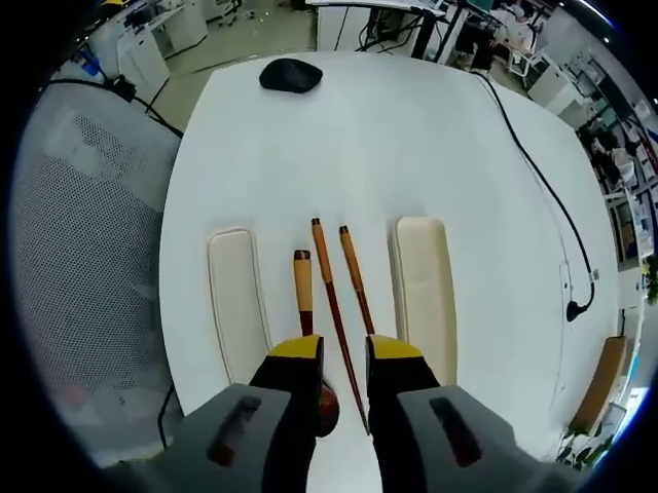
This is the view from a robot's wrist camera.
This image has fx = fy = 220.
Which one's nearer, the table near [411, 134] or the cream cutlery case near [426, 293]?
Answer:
cream cutlery case
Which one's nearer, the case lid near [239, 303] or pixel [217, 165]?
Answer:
case lid near [239, 303]
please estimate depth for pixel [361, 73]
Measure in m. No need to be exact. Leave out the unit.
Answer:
0.28
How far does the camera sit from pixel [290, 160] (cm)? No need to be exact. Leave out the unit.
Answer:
23
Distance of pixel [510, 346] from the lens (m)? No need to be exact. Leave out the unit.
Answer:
0.19
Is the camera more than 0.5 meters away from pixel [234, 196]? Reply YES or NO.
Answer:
NO
